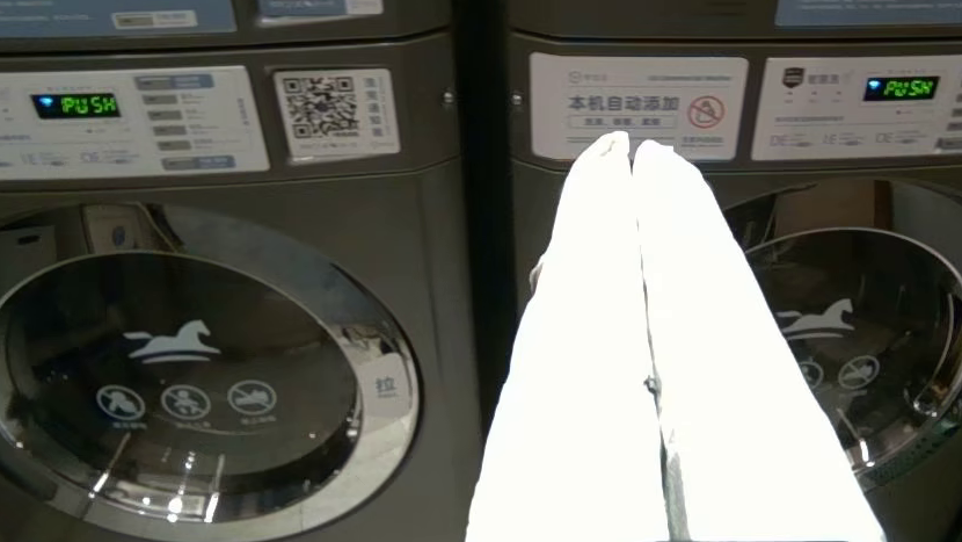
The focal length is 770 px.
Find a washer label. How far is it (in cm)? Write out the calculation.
Pixel: (671, 99)
Opposite edges: (530, 105), (741, 110)
Apparent size = √((741 − 530)² + (110 − 105)²) = 211 px
True size ≈ 19.2 cm
Depth = focal length × true size / apparent size = 770 × 19.2 / 211 = 70.1 cm
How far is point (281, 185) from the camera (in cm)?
71.6
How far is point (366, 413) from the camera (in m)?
0.906
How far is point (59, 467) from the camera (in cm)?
93.4
